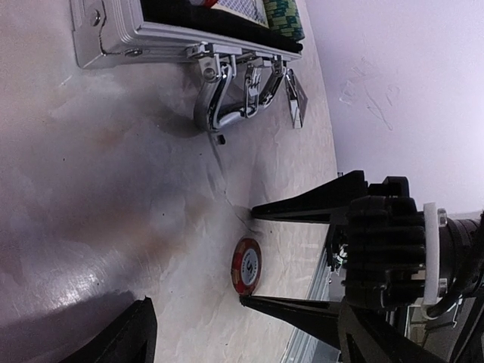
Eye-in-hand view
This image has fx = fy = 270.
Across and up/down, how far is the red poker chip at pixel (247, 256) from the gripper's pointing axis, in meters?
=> right 0.002 m, then down 0.037 m
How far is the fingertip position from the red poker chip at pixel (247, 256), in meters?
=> 0.084 m
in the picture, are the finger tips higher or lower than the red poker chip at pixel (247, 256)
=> lower
